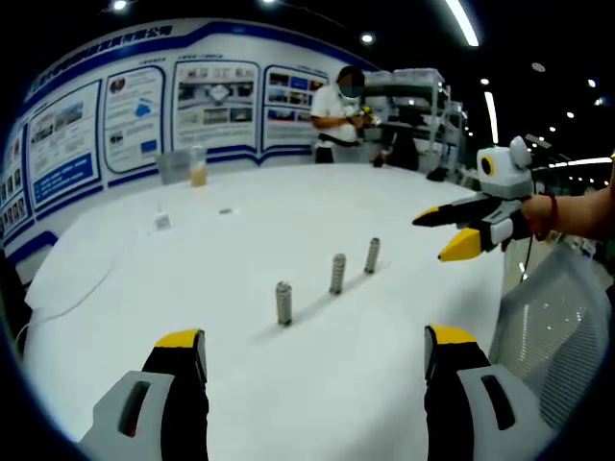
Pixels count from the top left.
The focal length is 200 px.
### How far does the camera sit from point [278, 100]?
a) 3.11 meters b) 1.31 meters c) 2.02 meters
c

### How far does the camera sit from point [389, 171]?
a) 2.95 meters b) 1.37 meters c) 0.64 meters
b

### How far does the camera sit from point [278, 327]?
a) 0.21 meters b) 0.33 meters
a

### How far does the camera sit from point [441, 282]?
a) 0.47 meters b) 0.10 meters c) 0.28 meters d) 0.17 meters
c

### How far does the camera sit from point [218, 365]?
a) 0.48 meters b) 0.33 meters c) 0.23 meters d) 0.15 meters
d

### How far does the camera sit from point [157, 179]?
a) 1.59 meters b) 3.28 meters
a

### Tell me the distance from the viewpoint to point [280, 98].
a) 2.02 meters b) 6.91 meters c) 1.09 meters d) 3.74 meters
a

